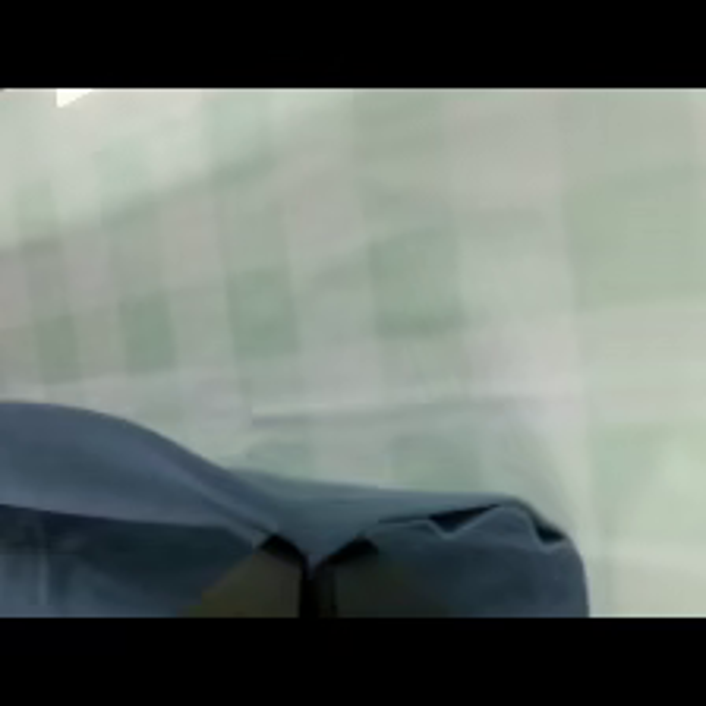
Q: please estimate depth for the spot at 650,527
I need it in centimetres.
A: I'd estimate 23.6 cm.
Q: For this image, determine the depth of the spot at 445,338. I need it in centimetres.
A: It's roughly 27.3 cm from the lens.
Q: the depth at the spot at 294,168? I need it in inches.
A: The spot at 294,168 sits about 12.0 in away.
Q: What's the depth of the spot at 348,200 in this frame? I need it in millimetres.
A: Roughly 291 mm from the viewpoint.
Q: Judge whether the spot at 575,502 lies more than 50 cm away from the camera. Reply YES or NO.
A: NO
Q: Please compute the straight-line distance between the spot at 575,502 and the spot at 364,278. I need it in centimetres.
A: Around 11.6 cm.
